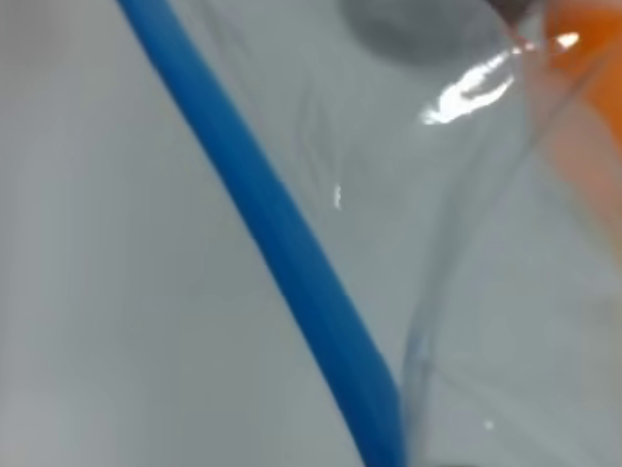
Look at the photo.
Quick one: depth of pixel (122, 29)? Roughly 622 mm from the viewpoint.
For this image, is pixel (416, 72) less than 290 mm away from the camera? no
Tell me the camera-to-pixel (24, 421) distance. It's about 649 mm away.
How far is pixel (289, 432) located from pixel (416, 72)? I'd say 164 mm.
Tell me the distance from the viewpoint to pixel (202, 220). Its depth is about 543 mm.
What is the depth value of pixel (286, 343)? Somewhere near 482 mm.
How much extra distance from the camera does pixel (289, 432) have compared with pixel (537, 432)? My estimate is 98 mm.
